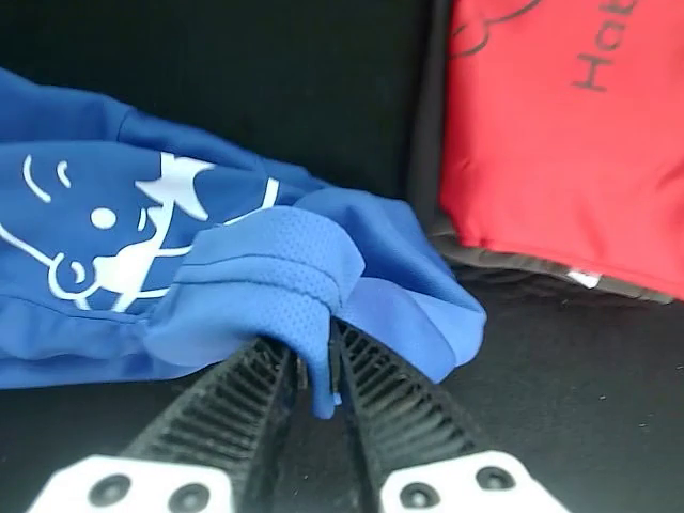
Does the dark garment at pixel (502, 262) fall at a range of less than 40cm from the camera? Return a boolean.

True

From the camera's point of view, how much farther is the blue shirt at pixel (258, 268) than the spot at pixel (217, 410), in cm?

3.5

The dark garment at pixel (502, 262) to the blue shirt at pixel (258, 268), how far, in cm?

16.1

Estimate the camera's range to the spot at pixel (450, 40). Answer in cm.

24.0

